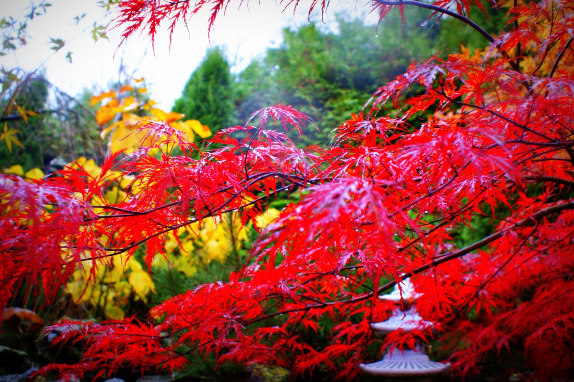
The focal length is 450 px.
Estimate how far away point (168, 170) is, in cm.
157.2
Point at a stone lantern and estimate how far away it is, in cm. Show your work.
Location: (407, 355)
Opposite edges: (397, 285), (409, 376)
Apparent size = sqrt((409 - 397)^2 + (376 - 285)^2) = 92 px
Real size ≈ 48.0 cm
Depth = focal length * real size / apparent size = 450 * 48.0 / 92 = 234.8 cm
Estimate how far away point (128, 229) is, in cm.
162.3
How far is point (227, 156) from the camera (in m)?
1.653
